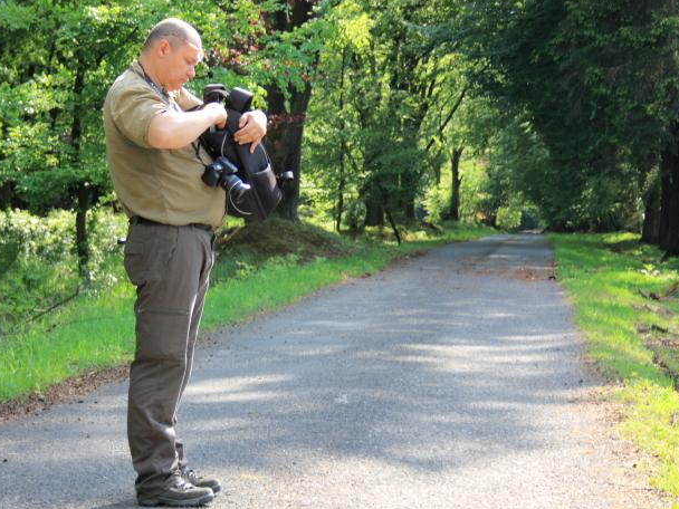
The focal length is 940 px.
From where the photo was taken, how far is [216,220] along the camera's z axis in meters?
4.47

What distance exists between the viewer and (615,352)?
940 centimetres

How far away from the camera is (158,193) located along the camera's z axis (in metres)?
4.24

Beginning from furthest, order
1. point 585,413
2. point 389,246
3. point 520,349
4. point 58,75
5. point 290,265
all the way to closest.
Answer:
point 389,246
point 290,265
point 58,75
point 520,349
point 585,413

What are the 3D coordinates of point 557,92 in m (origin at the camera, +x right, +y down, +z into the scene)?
(5.84, -4.35, 25.11)

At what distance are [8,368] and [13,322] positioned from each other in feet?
21.9

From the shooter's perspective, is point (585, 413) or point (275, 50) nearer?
point (585, 413)

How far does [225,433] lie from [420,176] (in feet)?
85.1

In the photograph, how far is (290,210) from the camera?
23.6 meters

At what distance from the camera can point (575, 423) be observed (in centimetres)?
633

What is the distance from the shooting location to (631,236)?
163 ft

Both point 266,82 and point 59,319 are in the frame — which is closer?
point 59,319

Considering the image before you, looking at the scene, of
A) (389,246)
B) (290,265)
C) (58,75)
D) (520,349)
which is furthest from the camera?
(389,246)

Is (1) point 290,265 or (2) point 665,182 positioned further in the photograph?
(2) point 665,182

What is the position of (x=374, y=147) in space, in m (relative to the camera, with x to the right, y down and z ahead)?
(1.07, -3.25, 28.56)

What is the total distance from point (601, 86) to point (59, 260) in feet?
42.9

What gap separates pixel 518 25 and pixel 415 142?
517 centimetres

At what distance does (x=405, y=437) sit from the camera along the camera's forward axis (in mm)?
5785

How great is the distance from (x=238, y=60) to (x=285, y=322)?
20.0 feet

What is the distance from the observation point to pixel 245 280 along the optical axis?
631 inches

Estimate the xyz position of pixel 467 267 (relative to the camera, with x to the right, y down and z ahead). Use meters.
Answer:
(3.01, 0.30, 22.05)

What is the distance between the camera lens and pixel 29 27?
50.1ft

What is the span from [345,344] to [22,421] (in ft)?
13.7
